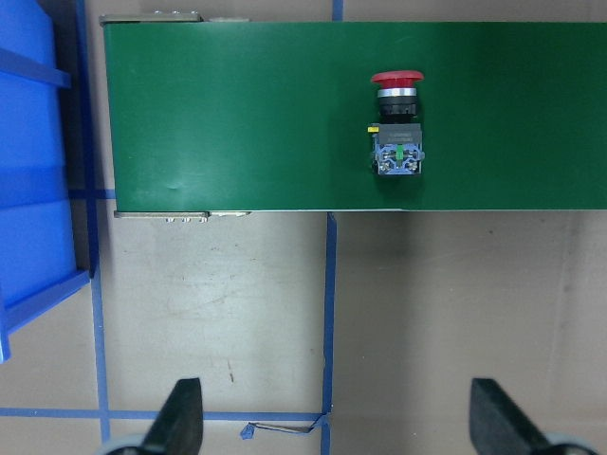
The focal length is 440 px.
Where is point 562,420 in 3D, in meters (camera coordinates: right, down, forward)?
(0.281, 0.209, 0.478)

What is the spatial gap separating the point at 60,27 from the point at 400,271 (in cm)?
40.3

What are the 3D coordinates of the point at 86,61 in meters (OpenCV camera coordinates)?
(-0.207, -0.159, 0.414)

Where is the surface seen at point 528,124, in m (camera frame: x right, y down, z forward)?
(0.184, -0.086, 0.363)

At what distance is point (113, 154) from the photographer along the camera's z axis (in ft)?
1.19

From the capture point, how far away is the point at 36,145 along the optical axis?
0.38m

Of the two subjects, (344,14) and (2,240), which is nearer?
(2,240)

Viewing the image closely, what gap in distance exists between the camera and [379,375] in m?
0.47

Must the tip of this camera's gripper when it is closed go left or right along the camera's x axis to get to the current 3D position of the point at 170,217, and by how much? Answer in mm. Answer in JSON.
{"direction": "left", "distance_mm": 127}

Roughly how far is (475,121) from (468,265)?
6.12 inches

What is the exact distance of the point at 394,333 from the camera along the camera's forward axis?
46.1 centimetres

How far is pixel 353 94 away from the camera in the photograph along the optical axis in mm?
358

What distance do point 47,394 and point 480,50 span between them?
1.767 feet

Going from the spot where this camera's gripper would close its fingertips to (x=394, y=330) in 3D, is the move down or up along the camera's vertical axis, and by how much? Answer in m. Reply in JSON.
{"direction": "down", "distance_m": 0.048}

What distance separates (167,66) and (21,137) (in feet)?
0.43

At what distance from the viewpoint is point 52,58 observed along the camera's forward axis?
0.40m

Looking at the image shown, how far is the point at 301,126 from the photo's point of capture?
361 mm

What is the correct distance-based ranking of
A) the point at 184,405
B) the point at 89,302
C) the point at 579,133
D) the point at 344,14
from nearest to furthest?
the point at 184,405, the point at 579,133, the point at 344,14, the point at 89,302

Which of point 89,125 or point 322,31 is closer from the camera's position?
point 322,31

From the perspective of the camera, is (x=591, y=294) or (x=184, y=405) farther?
(x=591, y=294)

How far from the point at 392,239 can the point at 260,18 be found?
0.25 metres

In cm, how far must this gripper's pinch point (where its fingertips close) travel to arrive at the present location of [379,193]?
23.1

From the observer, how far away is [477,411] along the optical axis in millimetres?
139

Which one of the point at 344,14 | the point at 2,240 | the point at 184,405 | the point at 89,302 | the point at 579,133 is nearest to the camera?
the point at 184,405

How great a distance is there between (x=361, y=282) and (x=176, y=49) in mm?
274

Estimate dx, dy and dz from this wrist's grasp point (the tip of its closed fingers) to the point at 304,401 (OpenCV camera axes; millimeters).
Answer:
(-14, 128, 312)

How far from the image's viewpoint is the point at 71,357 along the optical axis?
46.3 cm
